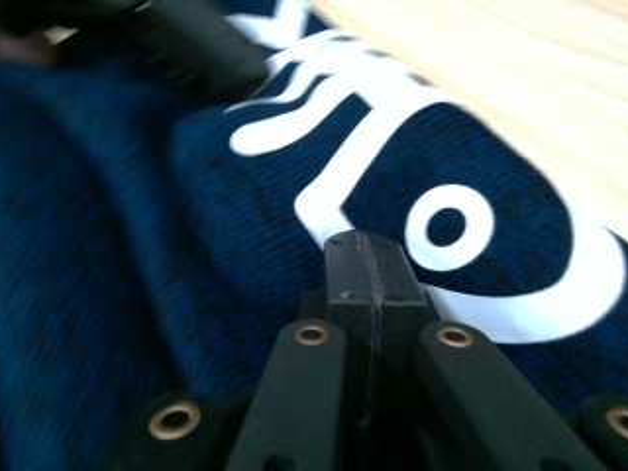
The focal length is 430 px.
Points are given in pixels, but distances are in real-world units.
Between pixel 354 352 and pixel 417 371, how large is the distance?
0.01 meters

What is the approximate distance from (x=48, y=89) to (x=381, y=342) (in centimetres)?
16.3

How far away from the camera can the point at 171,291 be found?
0.11 m

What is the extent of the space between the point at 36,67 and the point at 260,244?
0.432 feet

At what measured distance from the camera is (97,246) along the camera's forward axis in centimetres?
11.5

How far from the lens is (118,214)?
125mm

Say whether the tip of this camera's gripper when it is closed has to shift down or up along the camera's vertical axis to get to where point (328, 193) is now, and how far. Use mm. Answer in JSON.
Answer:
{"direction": "up", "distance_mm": 18}

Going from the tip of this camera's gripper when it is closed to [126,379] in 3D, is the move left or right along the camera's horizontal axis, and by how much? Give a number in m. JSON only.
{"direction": "left", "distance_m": 0.050}

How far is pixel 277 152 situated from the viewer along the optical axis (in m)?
0.13

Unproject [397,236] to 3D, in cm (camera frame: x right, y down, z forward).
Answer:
(2.2, 0.0, 11.2)

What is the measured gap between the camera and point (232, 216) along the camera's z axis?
0.12 meters

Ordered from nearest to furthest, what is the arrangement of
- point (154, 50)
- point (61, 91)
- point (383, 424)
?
point (383, 424), point (154, 50), point (61, 91)

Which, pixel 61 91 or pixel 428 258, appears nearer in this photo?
pixel 428 258

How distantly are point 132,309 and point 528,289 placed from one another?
0.09 meters

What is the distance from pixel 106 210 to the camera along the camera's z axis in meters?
0.13

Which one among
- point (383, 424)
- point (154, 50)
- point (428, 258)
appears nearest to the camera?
point (383, 424)

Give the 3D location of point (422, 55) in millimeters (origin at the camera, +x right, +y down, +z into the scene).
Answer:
(46, -75, 178)

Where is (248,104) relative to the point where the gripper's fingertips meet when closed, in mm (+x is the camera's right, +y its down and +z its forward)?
(-33, -54, 41)

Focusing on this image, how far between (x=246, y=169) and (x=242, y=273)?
0.04m

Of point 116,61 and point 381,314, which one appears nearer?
point 381,314

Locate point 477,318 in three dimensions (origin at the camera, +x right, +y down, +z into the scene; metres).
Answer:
(0.036, 0.018, 0.094)

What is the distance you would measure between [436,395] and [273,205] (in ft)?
0.24

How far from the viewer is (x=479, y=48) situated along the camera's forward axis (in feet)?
0.58

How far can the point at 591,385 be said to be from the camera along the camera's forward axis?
8.4cm

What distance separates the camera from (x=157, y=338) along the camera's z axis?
99mm

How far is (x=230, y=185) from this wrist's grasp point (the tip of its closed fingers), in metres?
0.04

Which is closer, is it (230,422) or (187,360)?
(230,422)
